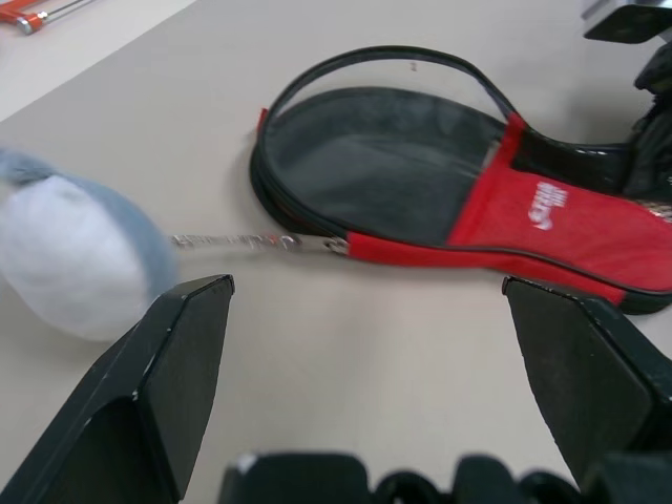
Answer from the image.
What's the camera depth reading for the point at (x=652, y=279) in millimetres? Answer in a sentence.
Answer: In this image, the depth of the point at (x=652, y=279) is roughly 213 mm.
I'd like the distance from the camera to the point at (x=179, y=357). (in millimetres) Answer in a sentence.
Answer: From the look of it, the point at (x=179, y=357) is 68 mm from the camera.
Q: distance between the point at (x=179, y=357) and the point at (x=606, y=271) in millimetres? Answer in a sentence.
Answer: Going straight from the point at (x=179, y=357) to the point at (x=606, y=271) covers 226 mm.
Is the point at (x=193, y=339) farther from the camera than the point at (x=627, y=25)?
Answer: no
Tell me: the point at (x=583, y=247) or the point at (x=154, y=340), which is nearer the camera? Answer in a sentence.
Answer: Comparing the point at (x=583, y=247) with the point at (x=154, y=340), the nearer to the camera is the point at (x=154, y=340).
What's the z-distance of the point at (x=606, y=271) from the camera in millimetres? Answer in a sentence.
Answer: The picture puts the point at (x=606, y=271) at a depth of 217 mm.
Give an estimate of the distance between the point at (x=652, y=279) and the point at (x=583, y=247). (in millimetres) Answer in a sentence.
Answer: In the real scene, the point at (x=652, y=279) and the point at (x=583, y=247) are separated by 36 mm, point to point.
